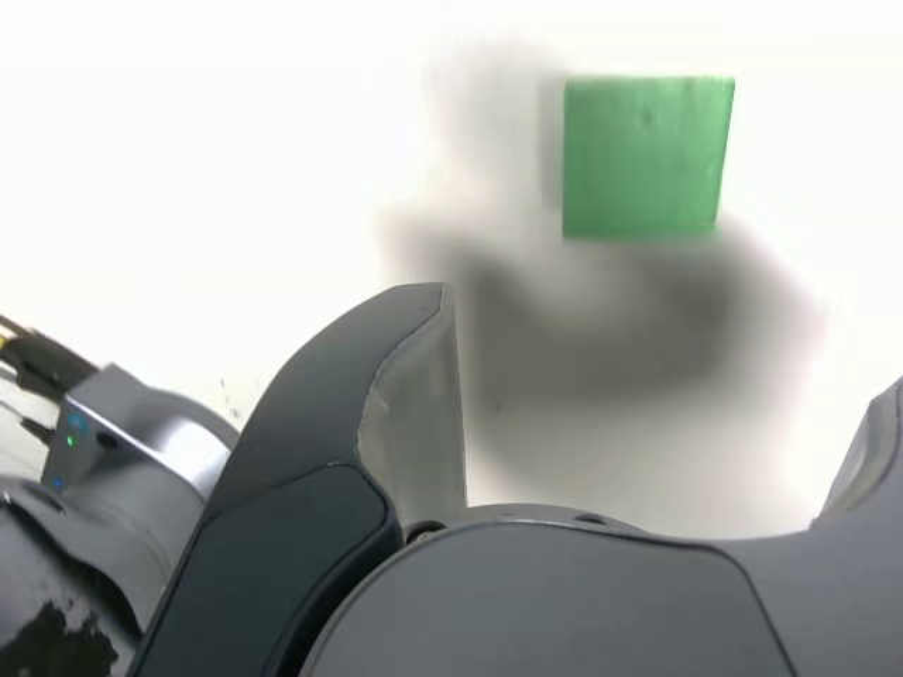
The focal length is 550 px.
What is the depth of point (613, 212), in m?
0.186
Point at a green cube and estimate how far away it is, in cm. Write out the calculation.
Position in the image: (644, 137)
Edges: (565, 157), (723, 157)
Apparent span = 723 − 565 = 158 px
True span ≈ 4.9 cm
Distance = focal length × true span ÷ apparent span = 550 × 4.9 ÷ 158 = 17.1 cm
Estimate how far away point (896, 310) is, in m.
0.181
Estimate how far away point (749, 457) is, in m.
0.220
